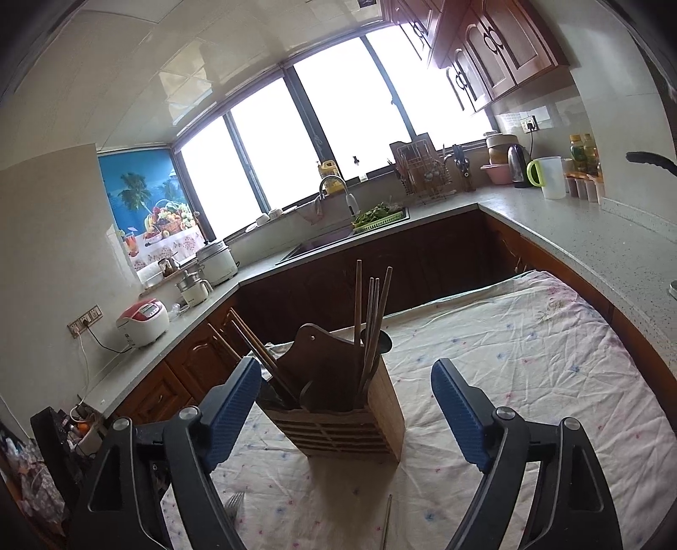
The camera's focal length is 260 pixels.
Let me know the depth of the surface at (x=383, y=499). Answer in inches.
about 9.0 inches
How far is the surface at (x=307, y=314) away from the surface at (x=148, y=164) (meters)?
about 1.974 meters
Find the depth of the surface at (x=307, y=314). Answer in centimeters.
about 155.0 centimeters
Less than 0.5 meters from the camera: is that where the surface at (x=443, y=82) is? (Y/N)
N
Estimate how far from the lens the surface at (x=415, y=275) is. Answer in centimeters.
about 130.6 centimeters
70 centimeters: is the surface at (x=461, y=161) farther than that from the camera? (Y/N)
Y
